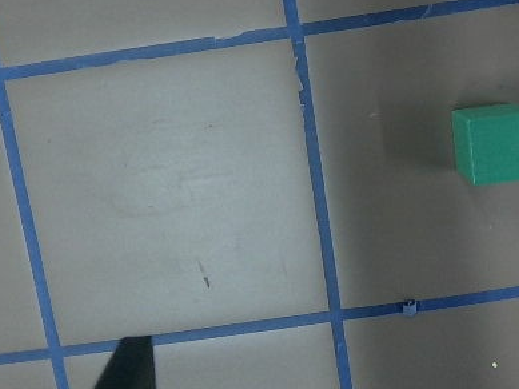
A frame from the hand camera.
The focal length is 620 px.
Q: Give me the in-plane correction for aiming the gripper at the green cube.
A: You'd go 13.2 cm right and 1.3 cm up.
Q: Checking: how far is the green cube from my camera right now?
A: Depth: 44.1 cm.
